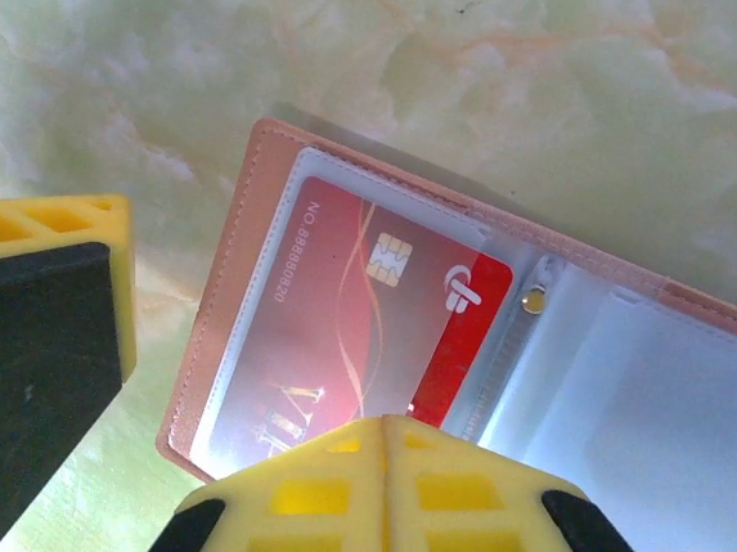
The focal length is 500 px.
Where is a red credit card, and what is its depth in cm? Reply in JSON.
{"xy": [367, 291], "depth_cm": 12.5}
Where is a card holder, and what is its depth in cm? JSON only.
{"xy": [616, 378], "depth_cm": 11.0}
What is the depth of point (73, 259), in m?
0.081
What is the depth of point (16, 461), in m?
0.085
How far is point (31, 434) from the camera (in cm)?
8.6
